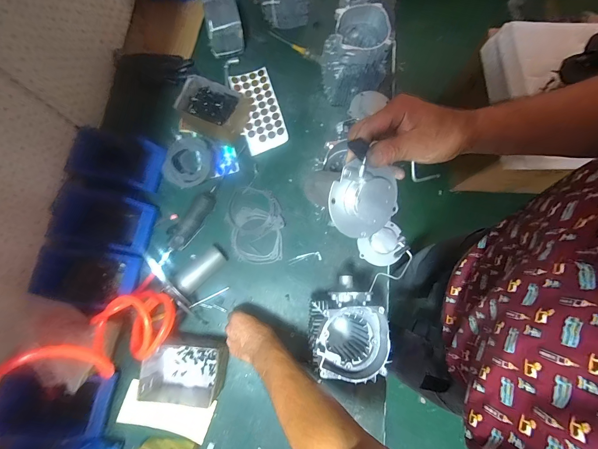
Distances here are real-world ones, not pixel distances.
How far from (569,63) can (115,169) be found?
127.7cm

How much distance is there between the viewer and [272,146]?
72.3 centimetres

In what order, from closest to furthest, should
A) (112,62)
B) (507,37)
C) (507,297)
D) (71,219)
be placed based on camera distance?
1. (507,297)
2. (71,219)
3. (112,62)
4. (507,37)

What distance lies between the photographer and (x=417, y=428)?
0.812 m

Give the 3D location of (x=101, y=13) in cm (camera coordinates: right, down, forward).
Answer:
(-47.3, -50.4, 67.9)

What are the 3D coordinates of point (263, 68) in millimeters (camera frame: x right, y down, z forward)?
(-99, -427, 778)

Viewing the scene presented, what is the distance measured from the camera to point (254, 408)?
0.612 metres

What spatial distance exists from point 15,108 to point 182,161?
298 millimetres

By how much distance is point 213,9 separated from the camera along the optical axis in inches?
27.04

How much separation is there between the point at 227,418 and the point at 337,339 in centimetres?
28.7

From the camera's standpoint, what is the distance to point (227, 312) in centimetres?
64.4

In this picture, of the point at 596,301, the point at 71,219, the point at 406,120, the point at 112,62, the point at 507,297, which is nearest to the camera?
the point at 596,301

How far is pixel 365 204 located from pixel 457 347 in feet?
0.708

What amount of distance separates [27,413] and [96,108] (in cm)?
67.6

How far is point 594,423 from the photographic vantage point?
0.167 meters

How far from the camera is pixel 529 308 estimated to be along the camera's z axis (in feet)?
0.770

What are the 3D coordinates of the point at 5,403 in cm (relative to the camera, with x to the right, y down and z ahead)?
(-56.9, 34.6, 55.0)

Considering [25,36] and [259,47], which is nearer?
[25,36]

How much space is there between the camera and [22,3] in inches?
19.71

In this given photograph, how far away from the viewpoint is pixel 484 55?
3.327 feet

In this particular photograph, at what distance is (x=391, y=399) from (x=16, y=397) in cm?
91.4

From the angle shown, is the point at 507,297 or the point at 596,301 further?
the point at 507,297

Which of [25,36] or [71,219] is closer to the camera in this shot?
[25,36]
